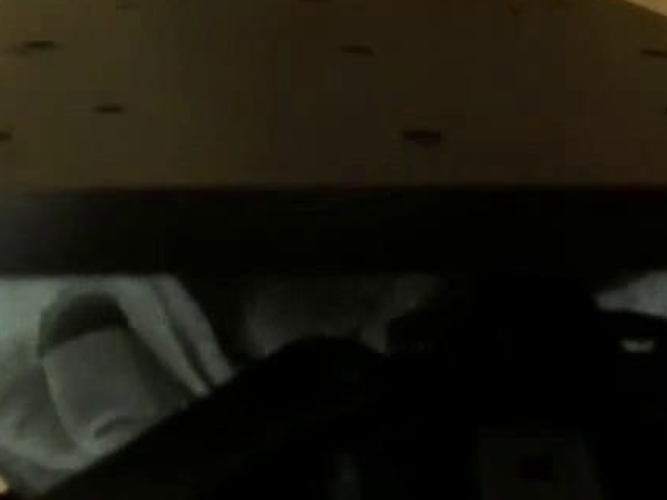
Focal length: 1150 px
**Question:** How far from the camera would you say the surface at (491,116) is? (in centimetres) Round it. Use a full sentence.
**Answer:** The surface at (491,116) lies at roughly 15cm from the camera.

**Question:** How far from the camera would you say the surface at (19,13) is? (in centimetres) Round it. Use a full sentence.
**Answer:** The surface at (19,13) lies at roughly 20cm from the camera.

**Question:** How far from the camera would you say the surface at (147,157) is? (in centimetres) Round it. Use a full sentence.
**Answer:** The surface at (147,157) lies at roughly 12cm from the camera.

